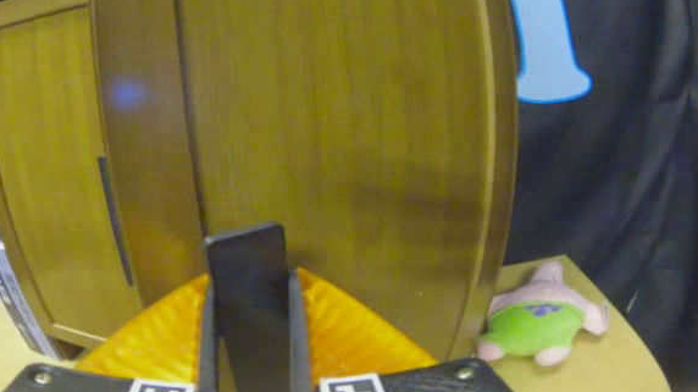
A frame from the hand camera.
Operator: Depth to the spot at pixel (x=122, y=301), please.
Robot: 0.340 m
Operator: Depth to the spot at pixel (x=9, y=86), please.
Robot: 0.247 m
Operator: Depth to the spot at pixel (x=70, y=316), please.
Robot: 0.364 m
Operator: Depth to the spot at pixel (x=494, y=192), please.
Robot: 0.276 m
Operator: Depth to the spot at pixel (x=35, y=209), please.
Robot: 0.302 m
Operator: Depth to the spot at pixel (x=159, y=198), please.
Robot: 0.132 m
